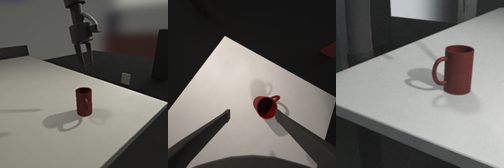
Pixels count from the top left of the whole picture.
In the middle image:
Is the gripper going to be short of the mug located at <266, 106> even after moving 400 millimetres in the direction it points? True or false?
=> false
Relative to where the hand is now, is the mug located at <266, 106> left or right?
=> right
